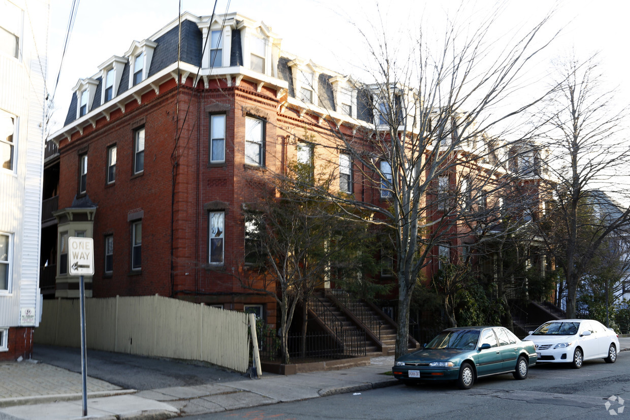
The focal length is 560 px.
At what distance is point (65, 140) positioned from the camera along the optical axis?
84.7ft

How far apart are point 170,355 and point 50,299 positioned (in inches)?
342

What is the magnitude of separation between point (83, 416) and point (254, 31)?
1424cm

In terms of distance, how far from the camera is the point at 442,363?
475 inches

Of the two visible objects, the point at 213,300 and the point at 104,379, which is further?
the point at 213,300

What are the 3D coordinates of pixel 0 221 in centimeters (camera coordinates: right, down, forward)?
(-805, 29, 1432)

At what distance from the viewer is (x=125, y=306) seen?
17844 millimetres

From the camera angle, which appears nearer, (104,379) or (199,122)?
(104,379)

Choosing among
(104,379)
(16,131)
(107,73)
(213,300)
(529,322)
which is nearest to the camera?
(104,379)

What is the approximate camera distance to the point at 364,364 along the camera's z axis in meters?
16.3

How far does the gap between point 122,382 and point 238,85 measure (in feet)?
34.3

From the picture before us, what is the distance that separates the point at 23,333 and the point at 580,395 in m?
13.3

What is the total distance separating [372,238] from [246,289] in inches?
175

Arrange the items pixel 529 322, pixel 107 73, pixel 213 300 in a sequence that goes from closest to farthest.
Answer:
pixel 213 300
pixel 107 73
pixel 529 322

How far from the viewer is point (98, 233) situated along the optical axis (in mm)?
22688

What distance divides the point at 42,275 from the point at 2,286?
42.7 ft

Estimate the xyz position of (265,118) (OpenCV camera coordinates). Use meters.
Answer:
(-1.73, -3.21, 19.53)

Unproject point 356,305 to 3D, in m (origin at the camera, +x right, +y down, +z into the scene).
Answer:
(1.62, 3.70, 21.55)

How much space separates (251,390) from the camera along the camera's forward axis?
12.0 meters

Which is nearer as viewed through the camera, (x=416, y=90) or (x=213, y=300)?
(x=416, y=90)

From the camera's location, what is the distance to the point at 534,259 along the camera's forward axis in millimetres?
28328

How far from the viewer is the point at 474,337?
13.3 meters

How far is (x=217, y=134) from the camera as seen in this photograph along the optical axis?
19312mm
